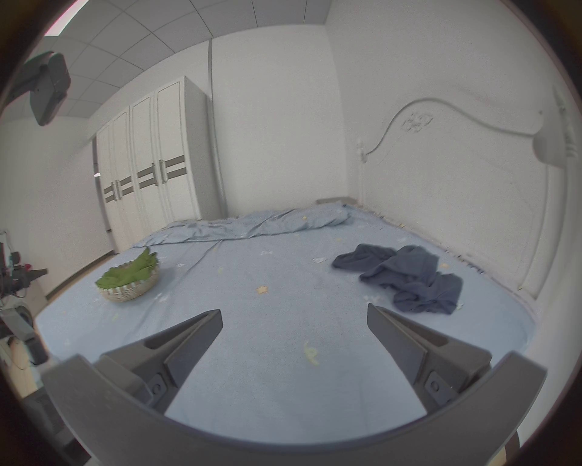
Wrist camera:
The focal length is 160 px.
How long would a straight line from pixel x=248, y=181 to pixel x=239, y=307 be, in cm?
It comes to 169.1 cm.
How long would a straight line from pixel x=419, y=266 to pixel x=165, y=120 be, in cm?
It comes to 208.3 cm.
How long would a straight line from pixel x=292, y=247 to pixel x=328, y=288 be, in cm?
It comes to 31.3 cm.
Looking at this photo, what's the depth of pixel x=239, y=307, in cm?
The camera is 37.4 cm from pixel x=239, y=307.
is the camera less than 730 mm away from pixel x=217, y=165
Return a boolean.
False
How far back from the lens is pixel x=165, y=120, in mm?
1072 mm or so.
